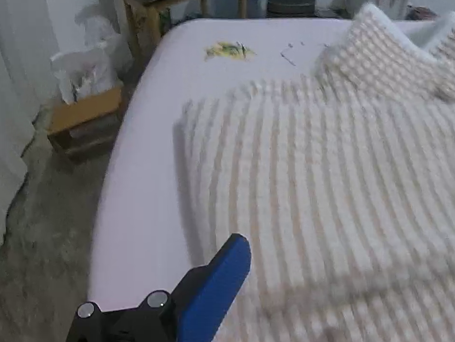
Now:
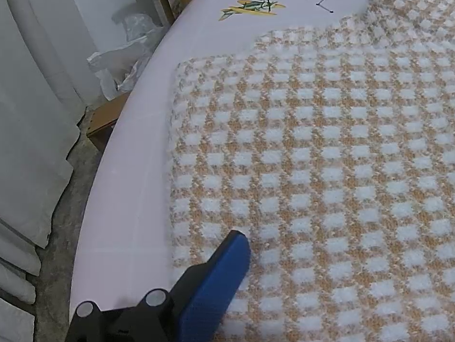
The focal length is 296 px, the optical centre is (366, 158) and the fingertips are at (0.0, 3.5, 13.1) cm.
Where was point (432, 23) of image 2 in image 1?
[366, 84]
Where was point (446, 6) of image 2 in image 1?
[378, 71]
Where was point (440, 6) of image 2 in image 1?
[374, 71]
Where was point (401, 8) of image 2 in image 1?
[345, 72]
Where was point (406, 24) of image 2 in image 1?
[348, 84]
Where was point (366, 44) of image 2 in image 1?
[320, 101]
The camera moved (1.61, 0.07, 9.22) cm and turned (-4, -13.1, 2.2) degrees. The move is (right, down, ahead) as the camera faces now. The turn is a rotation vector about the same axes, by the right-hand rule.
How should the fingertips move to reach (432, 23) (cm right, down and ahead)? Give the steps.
Same point in image 1: (366, 84)
Lens distortion: too large to triangulate
Depth by eye: about 19.7 cm
Right of the camera: about 4.8 cm
Down from the camera: about -9.9 cm
From the fingertips = (right, down, depth) - fingertips = (4.8, -9.9, 19.7) - (0.0, 3.5, 13.1) = (4.8, -13.4, 6.6) cm
Between the fingers? no
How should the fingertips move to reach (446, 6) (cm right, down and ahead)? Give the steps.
Same point in image 1: (378, 71)
Lens distortion: too large to triangulate
Depth by eye: about 20.1 cm
Right of the camera: about 6.2 cm
Down from the camera: about -11.6 cm
From the fingertips = (right, down, depth) - fingertips = (6.2, -11.6, 20.1) - (0.0, 3.5, 13.1) = (6.2, -15.1, 7.0) cm
Between the fingers? no
